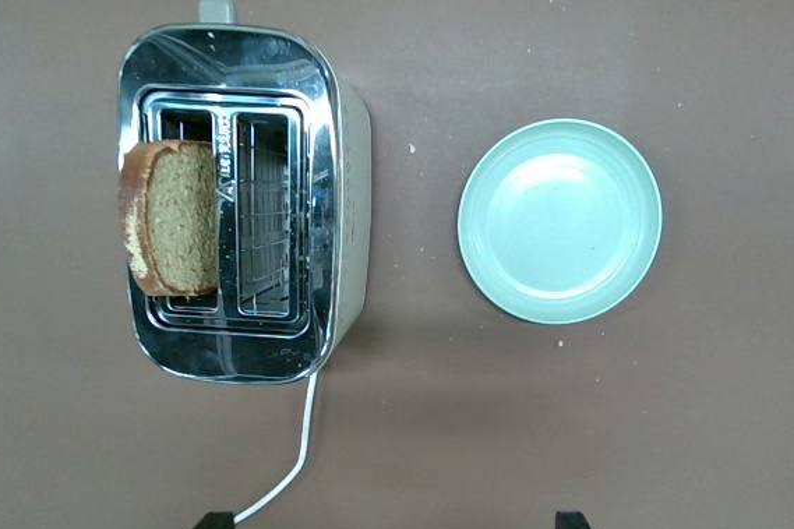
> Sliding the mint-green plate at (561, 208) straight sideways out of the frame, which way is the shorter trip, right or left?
Right.
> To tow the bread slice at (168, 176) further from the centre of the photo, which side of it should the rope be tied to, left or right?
Left.
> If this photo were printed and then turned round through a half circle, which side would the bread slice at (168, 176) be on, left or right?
Right.
